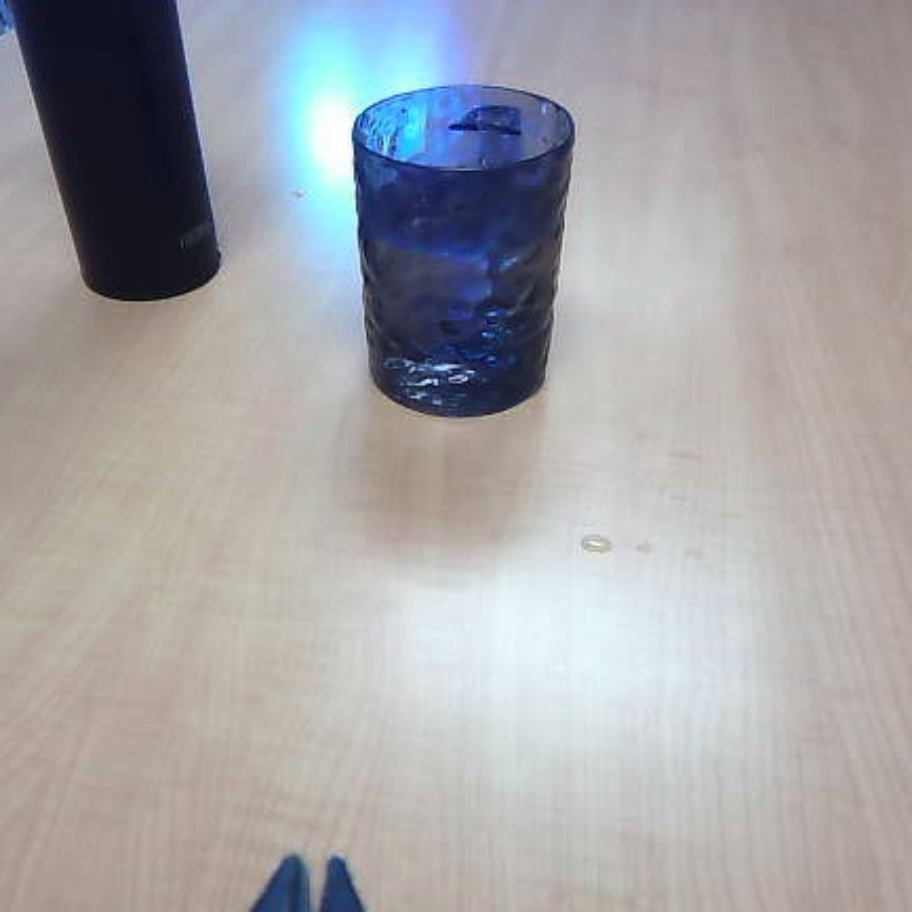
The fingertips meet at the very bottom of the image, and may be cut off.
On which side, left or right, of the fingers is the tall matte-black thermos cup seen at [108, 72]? left
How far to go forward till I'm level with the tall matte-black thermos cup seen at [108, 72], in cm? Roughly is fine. 35 cm
